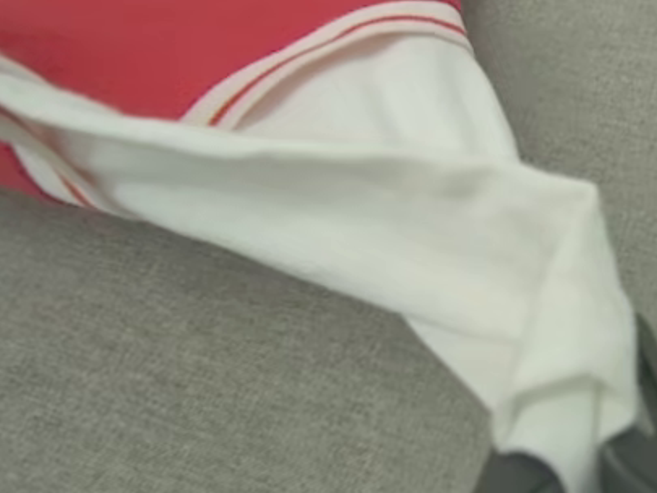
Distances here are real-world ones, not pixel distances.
Straight-line distance, the spot at pixel column 62, row 7 to the spot at pixel column 44, row 428? Roughly 12.2 cm
Tell me the distance from the camera to the spot at pixel column 44, row 428. Roughly 20.2 cm
Would you say the spot at pixel column 203, row 57 lies more than 15 cm from where the camera is? Yep
